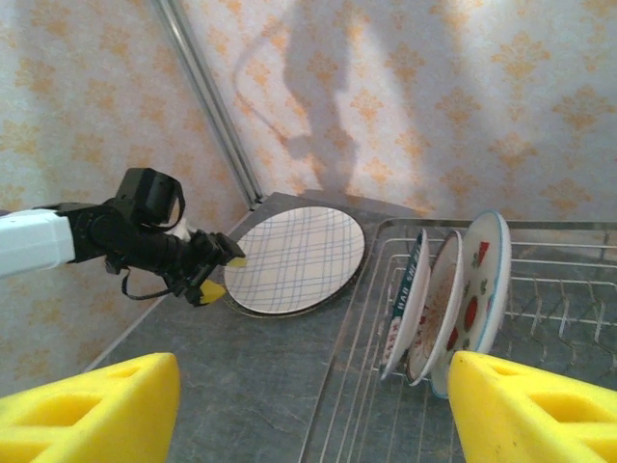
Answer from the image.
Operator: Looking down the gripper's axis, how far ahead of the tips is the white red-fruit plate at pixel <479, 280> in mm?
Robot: 273
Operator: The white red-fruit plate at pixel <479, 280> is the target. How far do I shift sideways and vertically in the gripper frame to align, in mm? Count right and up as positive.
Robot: +181, -156
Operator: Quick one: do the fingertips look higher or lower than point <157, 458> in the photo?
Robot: higher
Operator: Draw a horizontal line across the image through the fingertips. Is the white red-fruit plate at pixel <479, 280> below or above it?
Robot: above
